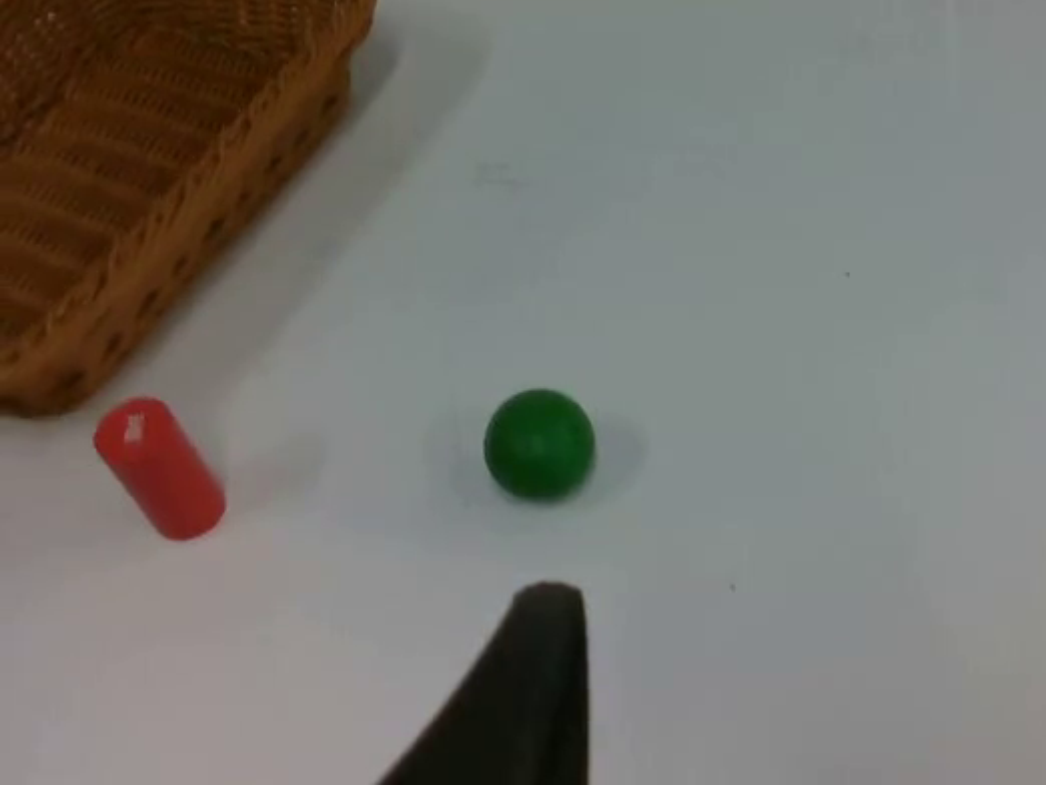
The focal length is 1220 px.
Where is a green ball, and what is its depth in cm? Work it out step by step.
Location: (542, 443)
Endpoints: (485, 444), (594, 444)
Size in pixels = 594 - 485 = 109 px
Actual size: about 4.3 cm
Depth = focal length * actual size / size in pixels = 1220 * 4.3 / 109 = 48.1 cm
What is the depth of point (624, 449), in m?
0.513
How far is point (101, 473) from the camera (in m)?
0.520
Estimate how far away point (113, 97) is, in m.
0.666
